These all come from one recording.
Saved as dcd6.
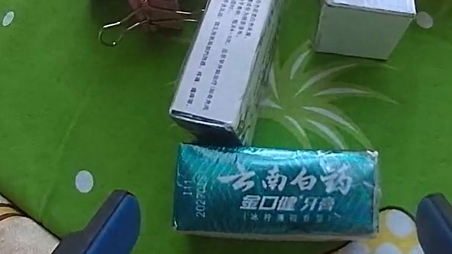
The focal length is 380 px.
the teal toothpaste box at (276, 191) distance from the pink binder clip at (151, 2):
94 millimetres
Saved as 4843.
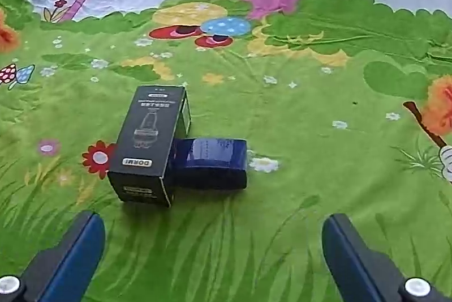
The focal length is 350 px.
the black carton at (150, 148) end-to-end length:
89 millimetres
